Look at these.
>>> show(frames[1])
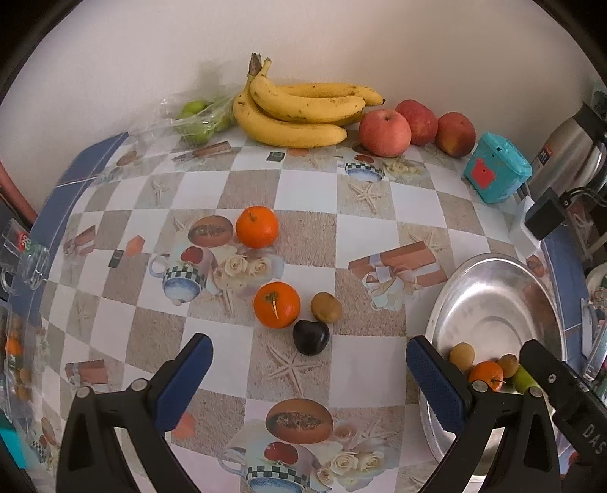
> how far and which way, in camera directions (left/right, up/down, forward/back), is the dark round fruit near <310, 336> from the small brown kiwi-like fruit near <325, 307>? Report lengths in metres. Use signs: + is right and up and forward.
-0.012, -0.020, -0.010
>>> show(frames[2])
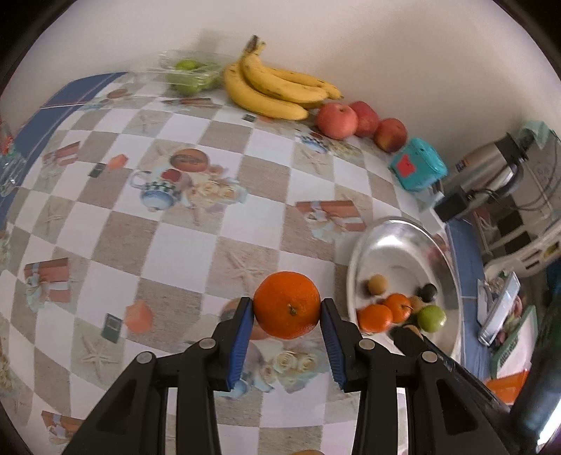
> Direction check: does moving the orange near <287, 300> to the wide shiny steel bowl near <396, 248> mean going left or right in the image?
right
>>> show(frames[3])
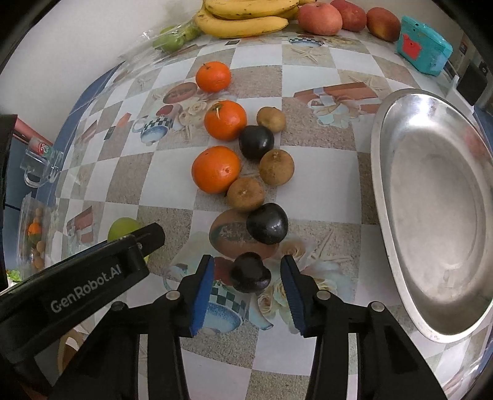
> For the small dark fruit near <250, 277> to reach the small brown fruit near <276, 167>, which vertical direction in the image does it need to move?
up
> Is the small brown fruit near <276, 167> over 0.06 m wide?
No.
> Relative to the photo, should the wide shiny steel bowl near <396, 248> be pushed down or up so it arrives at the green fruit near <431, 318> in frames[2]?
down
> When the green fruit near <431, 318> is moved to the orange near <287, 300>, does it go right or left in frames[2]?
left
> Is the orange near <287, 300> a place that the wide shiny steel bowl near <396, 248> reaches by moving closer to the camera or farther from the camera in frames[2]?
closer
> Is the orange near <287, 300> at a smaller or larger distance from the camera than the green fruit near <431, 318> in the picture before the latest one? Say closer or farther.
closer
